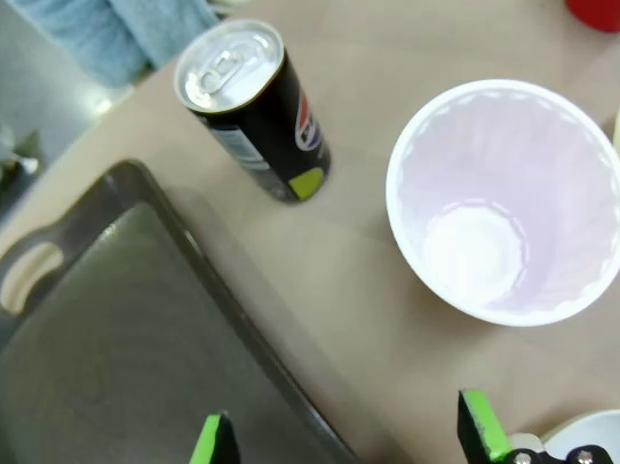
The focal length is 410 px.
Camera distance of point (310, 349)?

9.4 inches

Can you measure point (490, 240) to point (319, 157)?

4.4 inches

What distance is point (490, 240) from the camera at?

9.2 inches

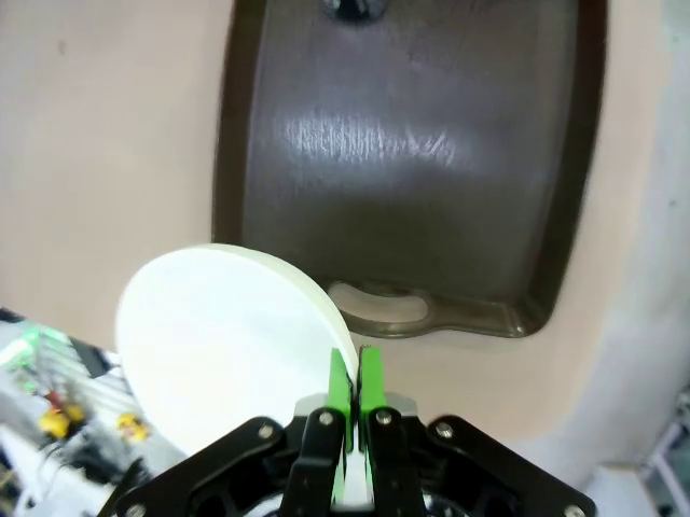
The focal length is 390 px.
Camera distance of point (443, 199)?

11.4 inches

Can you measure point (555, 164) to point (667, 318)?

56.3 inches

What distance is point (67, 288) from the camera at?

15.3 inches

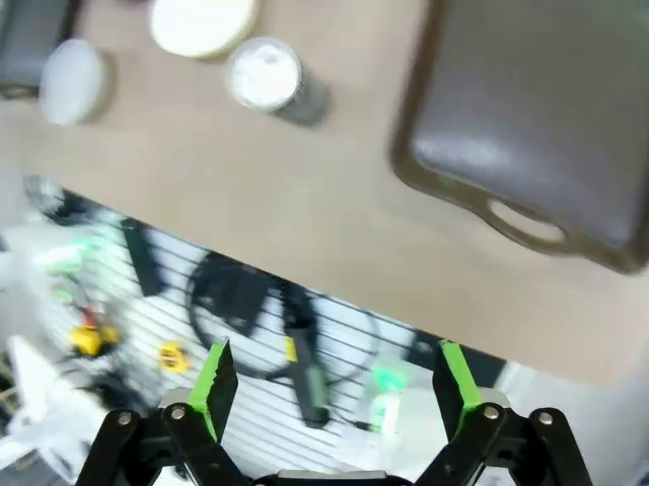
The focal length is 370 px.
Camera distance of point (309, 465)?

24.2 inches

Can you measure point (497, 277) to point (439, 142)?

5.5 inches

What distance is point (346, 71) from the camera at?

12.7 inches

